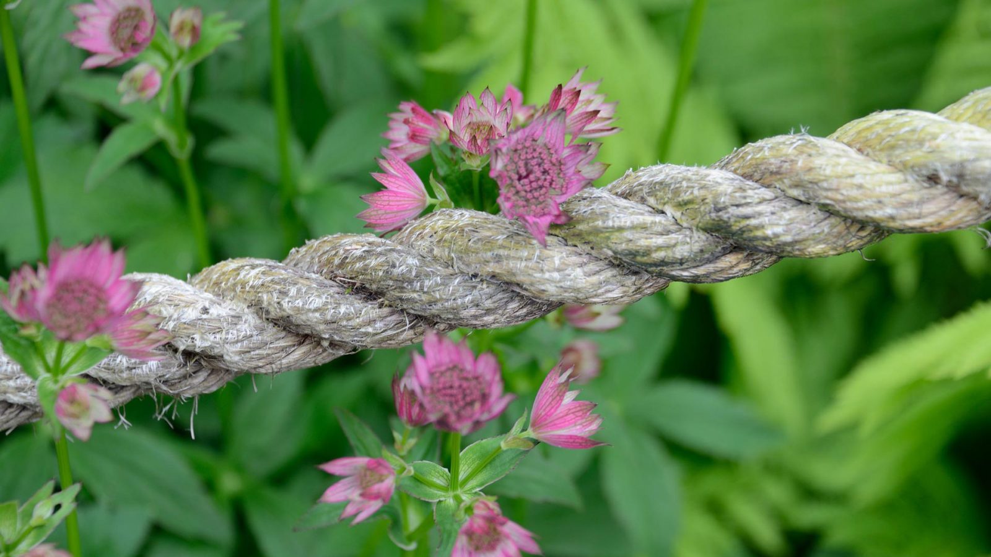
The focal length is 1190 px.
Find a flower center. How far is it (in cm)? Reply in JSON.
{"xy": [533, 176], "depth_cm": 25.7}
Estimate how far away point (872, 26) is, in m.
0.57
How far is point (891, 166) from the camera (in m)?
0.25
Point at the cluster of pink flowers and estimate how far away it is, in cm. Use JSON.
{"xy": [505, 150], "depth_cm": 25.5}
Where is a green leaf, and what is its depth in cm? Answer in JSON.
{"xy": [148, 482], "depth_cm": 39.1}
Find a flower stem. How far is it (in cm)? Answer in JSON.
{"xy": [188, 176], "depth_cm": 37.1}
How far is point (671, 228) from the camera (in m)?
0.26
